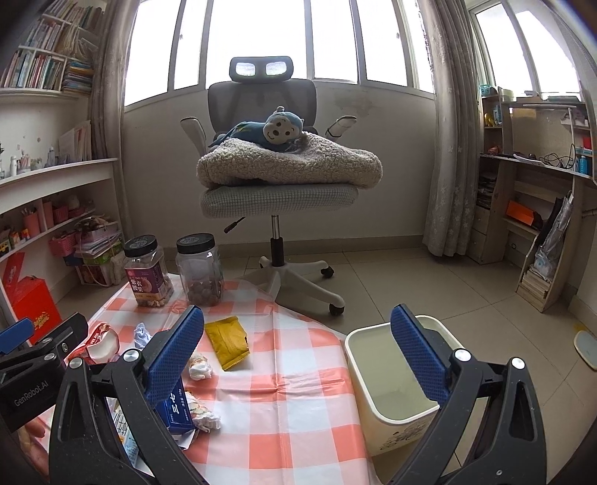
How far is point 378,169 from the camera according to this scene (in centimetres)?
66.2

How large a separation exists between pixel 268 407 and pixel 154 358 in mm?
281

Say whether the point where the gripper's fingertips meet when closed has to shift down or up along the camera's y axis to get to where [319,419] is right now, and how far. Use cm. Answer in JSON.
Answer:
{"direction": "down", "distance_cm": 20.8}

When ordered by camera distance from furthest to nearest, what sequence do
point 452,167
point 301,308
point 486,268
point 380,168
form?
point 486,268 > point 452,167 > point 301,308 > point 380,168

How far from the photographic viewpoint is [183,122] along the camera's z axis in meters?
0.596

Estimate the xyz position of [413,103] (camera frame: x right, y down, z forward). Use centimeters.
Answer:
(76.0, -92.5, 117.5)

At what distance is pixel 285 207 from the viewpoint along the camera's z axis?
23.26 inches

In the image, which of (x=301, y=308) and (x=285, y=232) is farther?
(x=285, y=232)

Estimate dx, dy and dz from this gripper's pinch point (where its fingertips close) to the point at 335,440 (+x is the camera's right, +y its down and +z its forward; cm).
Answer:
(4.8, 22.1, 8.7)

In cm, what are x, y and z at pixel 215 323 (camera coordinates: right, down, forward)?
(-17.4, 16.6, 44.1)

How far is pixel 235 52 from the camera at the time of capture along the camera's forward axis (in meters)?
1.018

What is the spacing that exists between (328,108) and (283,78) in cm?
36.3

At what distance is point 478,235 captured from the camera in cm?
117.1

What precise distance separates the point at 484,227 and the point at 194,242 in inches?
61.28

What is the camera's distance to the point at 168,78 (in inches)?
39.67

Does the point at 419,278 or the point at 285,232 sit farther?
the point at 285,232

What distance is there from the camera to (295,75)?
113.3 cm

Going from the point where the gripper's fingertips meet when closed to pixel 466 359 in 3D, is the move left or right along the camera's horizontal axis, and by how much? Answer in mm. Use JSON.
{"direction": "right", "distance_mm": 61}

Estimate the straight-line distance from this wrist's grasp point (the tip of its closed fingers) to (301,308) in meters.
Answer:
0.829

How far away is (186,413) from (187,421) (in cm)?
1.1

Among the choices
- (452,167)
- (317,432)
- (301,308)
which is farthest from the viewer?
(452,167)

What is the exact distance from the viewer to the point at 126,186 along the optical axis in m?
1.193

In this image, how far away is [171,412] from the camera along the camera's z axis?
185 mm

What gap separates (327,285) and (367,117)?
3.325 feet

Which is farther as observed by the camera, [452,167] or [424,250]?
[424,250]

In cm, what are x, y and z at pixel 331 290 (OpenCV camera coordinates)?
(15.3, 21.8, 105.0)

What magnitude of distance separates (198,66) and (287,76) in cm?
63.2
